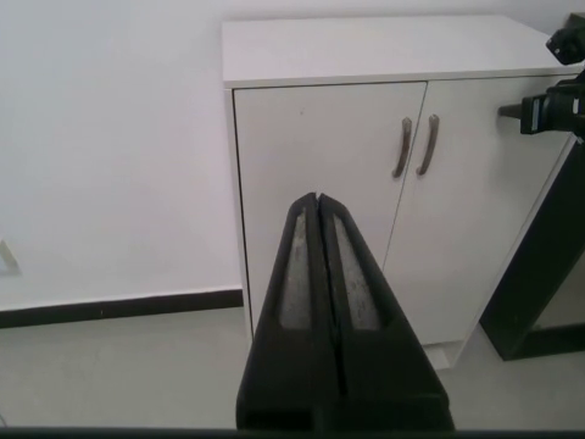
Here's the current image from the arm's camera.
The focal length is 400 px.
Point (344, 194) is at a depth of 56.9 cm.
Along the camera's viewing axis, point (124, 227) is 88.5 cm out.
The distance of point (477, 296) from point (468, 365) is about 31.1 cm.
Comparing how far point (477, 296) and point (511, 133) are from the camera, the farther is point (477, 296).
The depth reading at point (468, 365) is 100.9 cm.
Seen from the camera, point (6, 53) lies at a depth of 63.1 cm.
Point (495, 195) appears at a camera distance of 62.7 cm.
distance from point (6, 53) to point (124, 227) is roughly 39.0 cm
